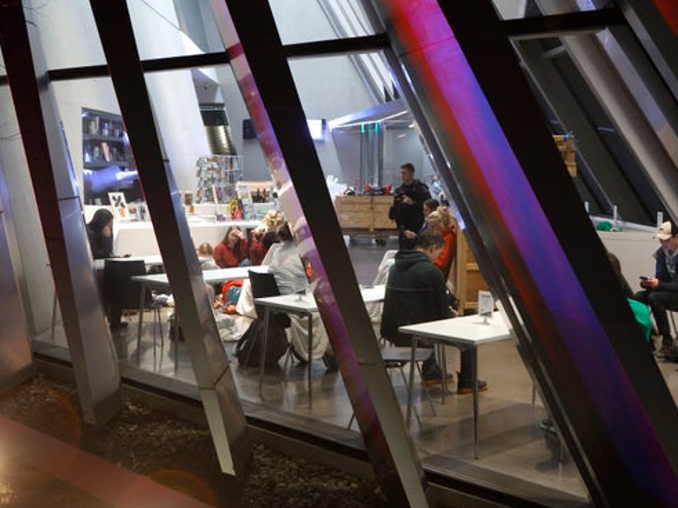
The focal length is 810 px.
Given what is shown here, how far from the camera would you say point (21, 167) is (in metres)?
8.52

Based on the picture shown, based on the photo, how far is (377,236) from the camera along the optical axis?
53.8 ft

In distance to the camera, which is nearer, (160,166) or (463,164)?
(463,164)

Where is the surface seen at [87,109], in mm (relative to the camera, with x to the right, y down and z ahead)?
(-3093, -1781, 10159)

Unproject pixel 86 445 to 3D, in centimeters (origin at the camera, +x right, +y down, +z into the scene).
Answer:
(-166, 126, 544)

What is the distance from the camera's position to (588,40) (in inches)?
159

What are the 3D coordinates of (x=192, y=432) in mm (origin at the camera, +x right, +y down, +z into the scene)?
(-1001, 1227, 5620)

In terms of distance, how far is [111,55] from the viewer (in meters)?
4.51

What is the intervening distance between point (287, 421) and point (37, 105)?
8.84 feet

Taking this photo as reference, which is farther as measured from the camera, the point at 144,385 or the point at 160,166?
the point at 144,385

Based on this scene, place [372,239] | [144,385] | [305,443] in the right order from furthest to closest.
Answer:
[372,239] > [144,385] > [305,443]

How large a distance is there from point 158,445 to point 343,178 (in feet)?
53.0

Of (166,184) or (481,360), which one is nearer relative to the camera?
(166,184)

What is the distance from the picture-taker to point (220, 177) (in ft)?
44.0

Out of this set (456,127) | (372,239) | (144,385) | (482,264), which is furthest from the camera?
(372,239)

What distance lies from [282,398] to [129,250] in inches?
195

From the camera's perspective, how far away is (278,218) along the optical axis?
337 inches

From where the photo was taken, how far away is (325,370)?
7.08m

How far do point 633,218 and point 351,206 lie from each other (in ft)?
21.7

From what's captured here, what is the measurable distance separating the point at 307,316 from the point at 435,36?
3645mm

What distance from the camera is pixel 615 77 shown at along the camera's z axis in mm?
4057

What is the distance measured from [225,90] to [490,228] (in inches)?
710

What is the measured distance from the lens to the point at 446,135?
11.6 ft
